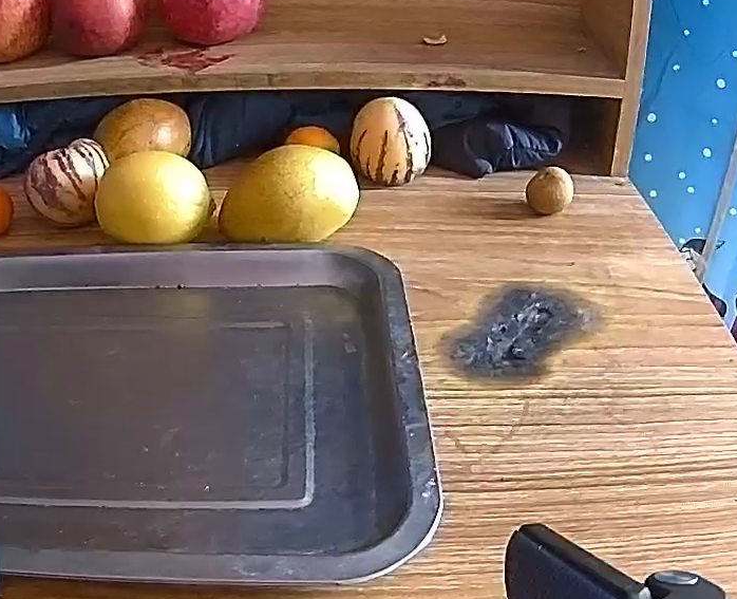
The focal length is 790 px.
(1) Estimate the depth separation of the spot at column 459, row 336 relative to the spot at column 219, row 434. (Unit: cm) No need to be exact. Digits only.
Solution: 6
(2) Check whether the spot at column 278, row 223 lies at a greater depth than the spot at column 290, row 576. Return a boolean.
Solution: True
(3) Which is the closer of the two, the spot at column 202, row 568 or the spot at column 611, row 149?
Solution: spot at column 202, row 568
(4) How far away from the viewer does the spot at column 289, row 544 sit (cm)? No need to be exact. Digits only.
Solution: 26
(5) The spot at column 202, row 568 from the spot at column 278, row 223, distance (cm)? No need to be exact. Digits only.
Solution: 20
(6) Straight-line distance, the spot at column 611, row 149 to the spot at column 459, row 336 (cm)? No need to be exact. Digits only.
Solution: 22
